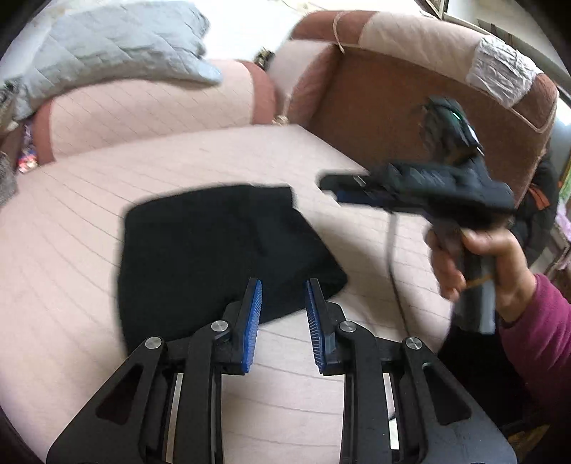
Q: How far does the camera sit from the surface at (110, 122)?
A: 33.4 centimetres
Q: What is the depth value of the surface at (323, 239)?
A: 27.4 centimetres
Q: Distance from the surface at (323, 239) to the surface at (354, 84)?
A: 50.3 centimetres
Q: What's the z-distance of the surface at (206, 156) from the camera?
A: 37.2 centimetres
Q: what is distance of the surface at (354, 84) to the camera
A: 49.0 centimetres
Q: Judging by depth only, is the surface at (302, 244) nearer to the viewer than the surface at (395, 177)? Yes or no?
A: no
